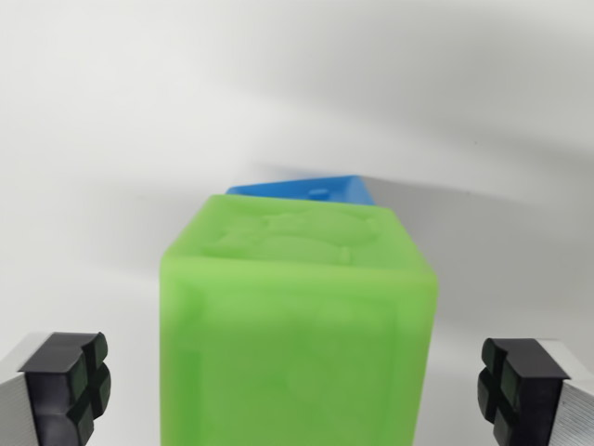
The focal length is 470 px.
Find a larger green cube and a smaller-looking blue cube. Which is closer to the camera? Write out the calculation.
Larger green cube: at (298, 304), depth ≈ 9.1 cm
Smaller-looking blue cube: at (343, 190), depth ≈ 17.4 cm
Comparison: 9.1 < 17.4
Closer: larger green cube
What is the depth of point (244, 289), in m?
0.09
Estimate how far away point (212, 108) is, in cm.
18.1
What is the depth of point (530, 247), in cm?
19.6
